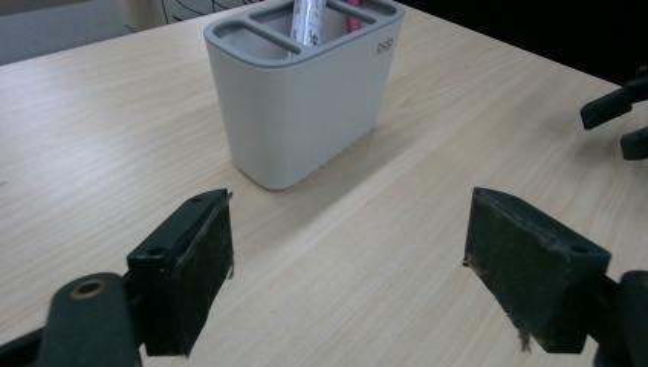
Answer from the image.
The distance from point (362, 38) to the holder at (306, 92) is 56 millimeters.
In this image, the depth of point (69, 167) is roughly 274 millimeters.
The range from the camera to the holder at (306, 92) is 212 millimeters.
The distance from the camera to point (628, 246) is 257 millimeters.
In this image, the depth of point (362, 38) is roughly 224 millimeters.
